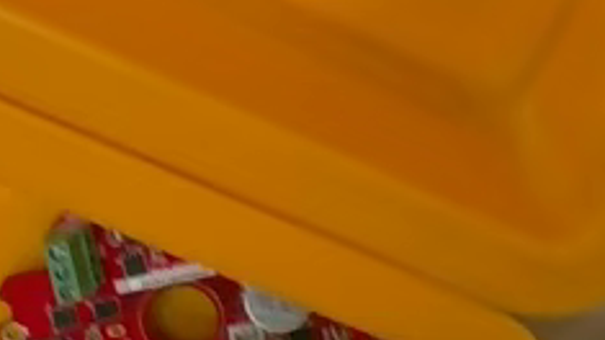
### For a two-finger grasp, how wide is the green terminal block located at (73,264)?
A. 0.9 inches B. 0.5 inches
B

### wondering how long the green terminal block located at (73,264) is
A. 0.7 inches B. 1.6 inches
A

### Find the depth of the green terminal block located at (73,264).
A. 6.3 inches B. 9.6 inches
B

